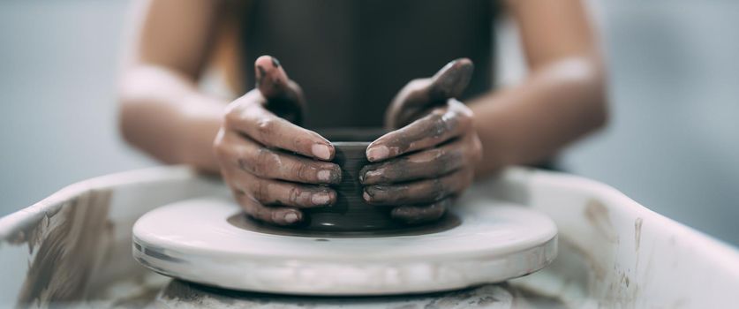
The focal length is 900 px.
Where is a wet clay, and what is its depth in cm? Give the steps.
Location: (350, 190)
Edge pixels: (346, 232), (353, 130)
Size in pixels = sqrt((353 - 346)**2 + (232 - 130)**2) = 102 px
Physical size ~ 7.2 cm
Distance = focal length * physical size / size in pixels = 900 * 7.2 / 102 = 63.5 cm
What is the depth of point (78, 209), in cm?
68.1
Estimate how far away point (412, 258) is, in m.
0.56
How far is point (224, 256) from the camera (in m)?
0.56
